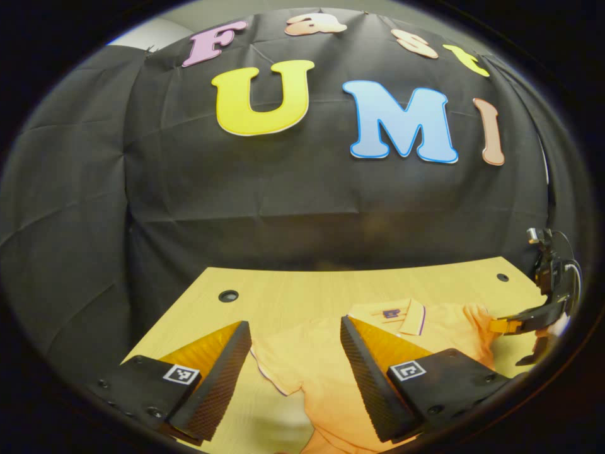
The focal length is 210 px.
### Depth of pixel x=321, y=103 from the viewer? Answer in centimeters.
52.3 centimeters

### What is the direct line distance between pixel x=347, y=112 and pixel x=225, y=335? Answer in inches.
26.5 inches

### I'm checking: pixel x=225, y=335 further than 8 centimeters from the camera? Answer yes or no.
yes

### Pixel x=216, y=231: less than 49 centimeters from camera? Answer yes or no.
no

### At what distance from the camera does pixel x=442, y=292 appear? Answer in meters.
0.435 meters

